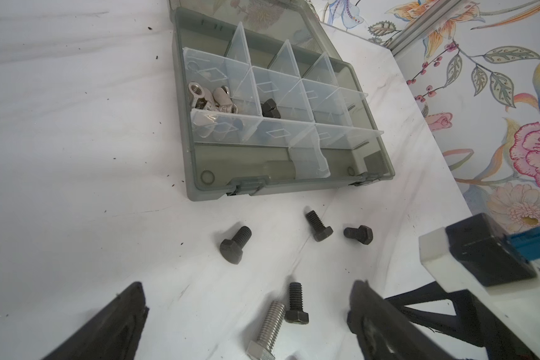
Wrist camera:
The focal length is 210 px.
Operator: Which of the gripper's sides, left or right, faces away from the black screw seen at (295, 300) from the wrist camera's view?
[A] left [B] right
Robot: A
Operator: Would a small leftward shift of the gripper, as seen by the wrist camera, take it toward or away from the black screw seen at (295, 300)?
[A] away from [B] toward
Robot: A
